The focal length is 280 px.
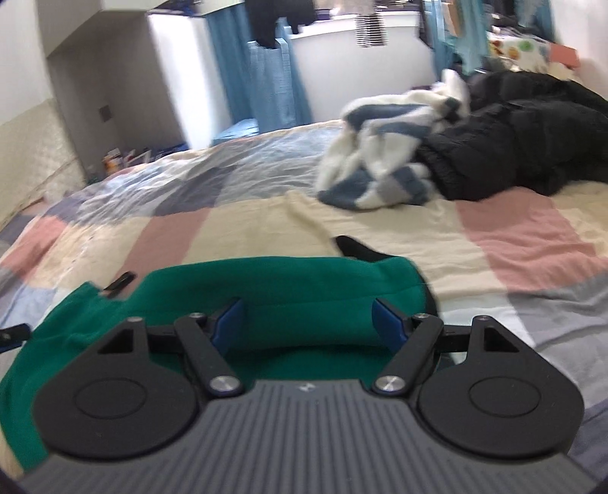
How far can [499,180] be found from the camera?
1.139ft

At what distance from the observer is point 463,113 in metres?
0.48

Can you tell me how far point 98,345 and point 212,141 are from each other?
1.80m

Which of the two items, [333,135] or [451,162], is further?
[333,135]

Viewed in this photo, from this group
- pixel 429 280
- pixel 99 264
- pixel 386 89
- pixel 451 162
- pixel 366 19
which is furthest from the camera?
pixel 386 89

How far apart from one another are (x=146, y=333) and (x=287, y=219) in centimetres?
35.8

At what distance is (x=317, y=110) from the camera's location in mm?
2076

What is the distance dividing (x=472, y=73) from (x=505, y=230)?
115.6 cm

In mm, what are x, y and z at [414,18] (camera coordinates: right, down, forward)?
(790, -1628, 1526)

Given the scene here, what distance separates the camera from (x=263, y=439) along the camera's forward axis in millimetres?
40

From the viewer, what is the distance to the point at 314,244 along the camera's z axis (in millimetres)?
364

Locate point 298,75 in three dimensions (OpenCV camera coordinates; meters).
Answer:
(-0.081, -1.184, 1.842)

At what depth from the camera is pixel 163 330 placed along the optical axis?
0.273 ft

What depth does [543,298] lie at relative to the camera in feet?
0.69

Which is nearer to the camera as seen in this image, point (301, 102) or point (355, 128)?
point (355, 128)

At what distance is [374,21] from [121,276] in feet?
5.45

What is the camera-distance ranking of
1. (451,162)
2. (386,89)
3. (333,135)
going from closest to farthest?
(451,162), (333,135), (386,89)

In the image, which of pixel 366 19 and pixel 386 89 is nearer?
pixel 366 19

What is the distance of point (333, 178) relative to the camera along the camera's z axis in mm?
476

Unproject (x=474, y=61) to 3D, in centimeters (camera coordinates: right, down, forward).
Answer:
(78.1, -82.5, 97.1)

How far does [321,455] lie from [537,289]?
0.974ft

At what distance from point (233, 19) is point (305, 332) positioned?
7.445ft

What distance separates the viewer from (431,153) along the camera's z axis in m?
0.39
